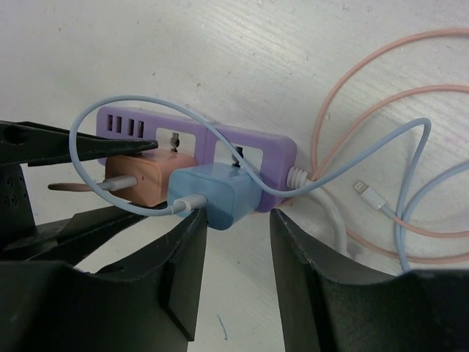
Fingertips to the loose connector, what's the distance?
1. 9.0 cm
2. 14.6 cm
1.
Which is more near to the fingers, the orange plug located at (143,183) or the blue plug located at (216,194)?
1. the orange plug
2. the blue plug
2.
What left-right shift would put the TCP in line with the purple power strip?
right 0.9 cm
